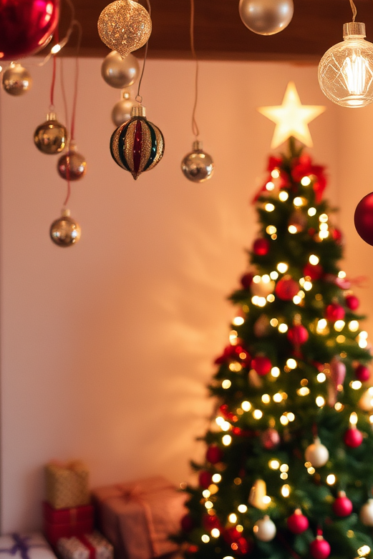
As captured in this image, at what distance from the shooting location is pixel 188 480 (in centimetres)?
471

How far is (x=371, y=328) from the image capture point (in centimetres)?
446

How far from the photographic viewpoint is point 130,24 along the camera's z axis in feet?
5.80

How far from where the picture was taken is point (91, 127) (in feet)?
14.1

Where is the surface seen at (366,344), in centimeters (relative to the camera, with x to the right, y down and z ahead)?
(77, 27, 384)

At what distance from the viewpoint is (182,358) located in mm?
4645

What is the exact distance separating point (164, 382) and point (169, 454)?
14.7 inches

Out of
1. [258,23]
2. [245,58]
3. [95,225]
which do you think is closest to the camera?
[258,23]

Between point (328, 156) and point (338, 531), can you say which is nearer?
point (338, 531)

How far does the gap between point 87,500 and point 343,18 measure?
2.58m

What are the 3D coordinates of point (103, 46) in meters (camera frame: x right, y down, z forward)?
(-0.28, -0.79, 2.92)

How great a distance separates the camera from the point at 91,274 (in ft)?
14.5

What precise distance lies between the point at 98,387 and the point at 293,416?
119cm

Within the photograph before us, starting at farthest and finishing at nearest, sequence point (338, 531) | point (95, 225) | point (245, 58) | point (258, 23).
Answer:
point (95, 225), point (338, 531), point (245, 58), point (258, 23)

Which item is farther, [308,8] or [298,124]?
[298,124]

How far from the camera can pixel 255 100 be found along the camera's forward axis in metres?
4.58

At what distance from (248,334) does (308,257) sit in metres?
0.42

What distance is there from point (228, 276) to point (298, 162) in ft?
3.27

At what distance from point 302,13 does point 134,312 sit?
194cm

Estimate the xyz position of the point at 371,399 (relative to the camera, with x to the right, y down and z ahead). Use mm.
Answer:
(818, 524, 3999)

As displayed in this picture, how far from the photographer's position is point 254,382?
381cm

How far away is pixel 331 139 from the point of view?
4.71 meters
